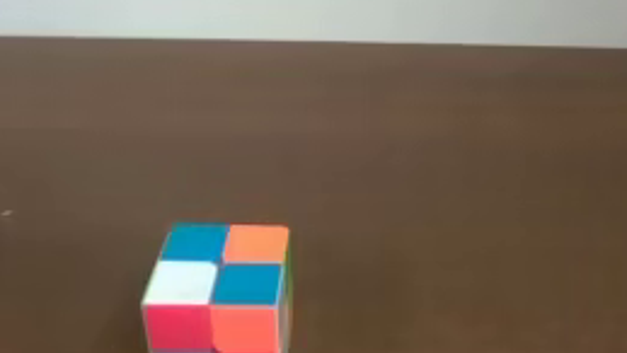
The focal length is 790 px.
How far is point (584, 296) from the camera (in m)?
0.371
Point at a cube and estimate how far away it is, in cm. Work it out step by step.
Location: (221, 286)
Opposite edges: (144, 310), (289, 310)
Apparent span = 289 - 144 = 145 px
True span ~ 5.3 cm
Depth = focal length * true span / apparent span = 790 * 5.3 / 145 = 28.9 cm
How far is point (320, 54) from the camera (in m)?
0.601
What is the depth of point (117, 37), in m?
0.622
